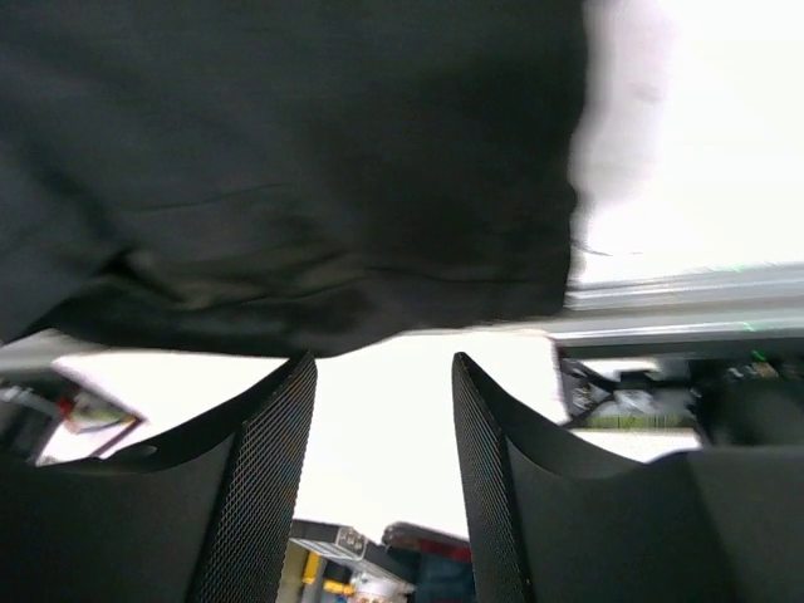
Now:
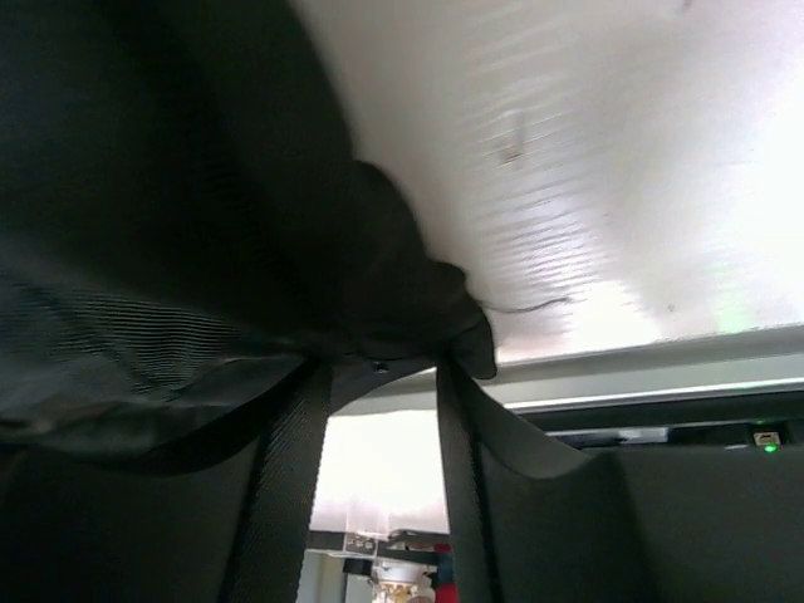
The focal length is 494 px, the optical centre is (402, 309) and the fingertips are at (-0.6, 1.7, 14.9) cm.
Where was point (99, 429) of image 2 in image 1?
[236, 314]
